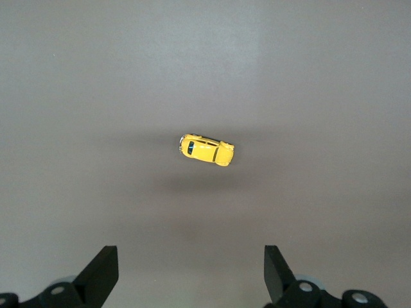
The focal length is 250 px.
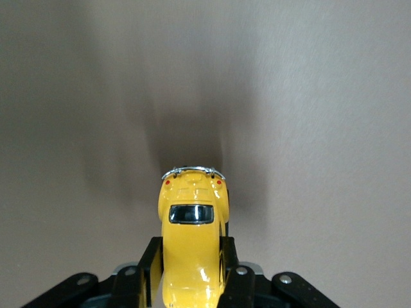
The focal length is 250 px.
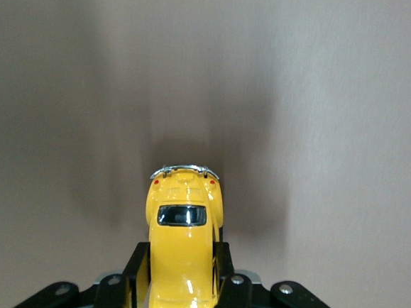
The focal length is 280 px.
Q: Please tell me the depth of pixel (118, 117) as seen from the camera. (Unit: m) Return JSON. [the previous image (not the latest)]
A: {"answer_m": 0.184}
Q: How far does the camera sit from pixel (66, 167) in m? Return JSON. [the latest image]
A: {"answer_m": 0.183}
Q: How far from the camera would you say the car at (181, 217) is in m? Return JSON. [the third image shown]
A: {"answer_m": 0.144}
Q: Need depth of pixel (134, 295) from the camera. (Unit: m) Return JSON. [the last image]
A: {"answer_m": 0.124}
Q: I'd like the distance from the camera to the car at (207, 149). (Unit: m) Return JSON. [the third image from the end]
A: {"answer_m": 0.478}
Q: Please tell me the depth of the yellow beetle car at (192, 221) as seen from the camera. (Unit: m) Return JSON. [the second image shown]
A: {"answer_m": 0.144}
